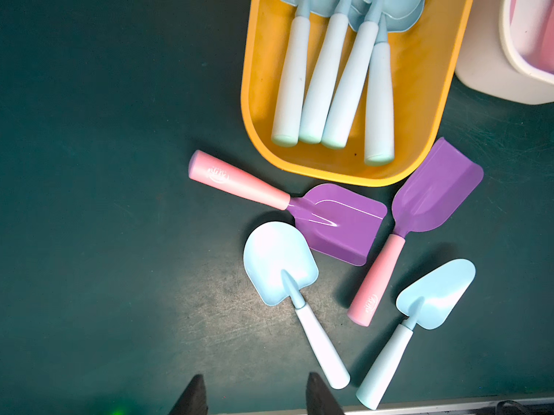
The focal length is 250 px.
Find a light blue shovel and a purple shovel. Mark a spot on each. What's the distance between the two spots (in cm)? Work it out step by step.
Light blue shovel: pixel (278, 260), depth ≈ 27.2 cm
Purple shovel: pixel (447, 177), depth ≈ 27.0 cm
Difference across the image ≈ 20.5 cm
Depth difference = 27.2 − 27.0 = 0.2 cm
Straight-line distance = √(difference across the image² + depth difference²) = √(20.5² + 0.2²) = 20.5 cm
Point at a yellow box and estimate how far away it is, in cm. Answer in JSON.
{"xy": [425, 49], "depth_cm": 21.6}
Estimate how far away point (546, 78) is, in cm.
20.9
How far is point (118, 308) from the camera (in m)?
0.275
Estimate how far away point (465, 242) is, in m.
0.307
